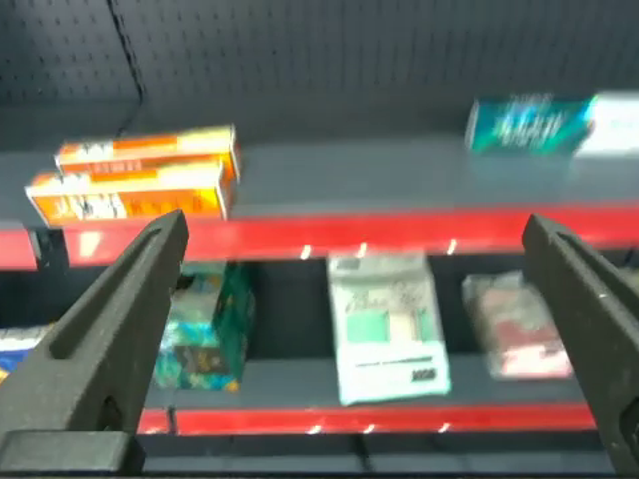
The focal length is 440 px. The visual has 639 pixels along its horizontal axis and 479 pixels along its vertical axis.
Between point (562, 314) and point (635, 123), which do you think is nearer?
point (562, 314)

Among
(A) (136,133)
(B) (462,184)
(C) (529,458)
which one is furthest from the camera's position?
(C) (529,458)

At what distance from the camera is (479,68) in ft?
2.12

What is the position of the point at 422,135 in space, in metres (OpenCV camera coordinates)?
(0.128, -0.129, 0.542)

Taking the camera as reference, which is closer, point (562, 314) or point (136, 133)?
point (562, 314)

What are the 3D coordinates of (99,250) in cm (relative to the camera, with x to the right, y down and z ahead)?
(-23.4, 1.2, 46.9)

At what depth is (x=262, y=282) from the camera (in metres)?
0.91

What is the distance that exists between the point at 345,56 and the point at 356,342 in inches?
17.72

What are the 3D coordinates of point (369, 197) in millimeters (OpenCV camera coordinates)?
(51, -42, 445)

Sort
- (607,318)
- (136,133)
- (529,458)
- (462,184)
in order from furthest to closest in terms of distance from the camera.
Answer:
(529,458)
(136,133)
(462,184)
(607,318)

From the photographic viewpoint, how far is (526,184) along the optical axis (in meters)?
0.44

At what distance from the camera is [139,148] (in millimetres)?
480

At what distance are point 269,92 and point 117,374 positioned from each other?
2.150 feet

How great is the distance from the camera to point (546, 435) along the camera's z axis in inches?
41.47

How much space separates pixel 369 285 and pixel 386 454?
54.8cm

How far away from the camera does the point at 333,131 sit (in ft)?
1.87

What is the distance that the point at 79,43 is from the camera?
25.92 inches

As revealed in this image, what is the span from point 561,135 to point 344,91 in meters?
0.32

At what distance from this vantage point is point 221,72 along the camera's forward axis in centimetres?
67.8

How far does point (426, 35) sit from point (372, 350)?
1.610 ft

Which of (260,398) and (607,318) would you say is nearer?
(607,318)

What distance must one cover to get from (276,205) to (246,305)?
415mm

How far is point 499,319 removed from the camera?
2.575 ft
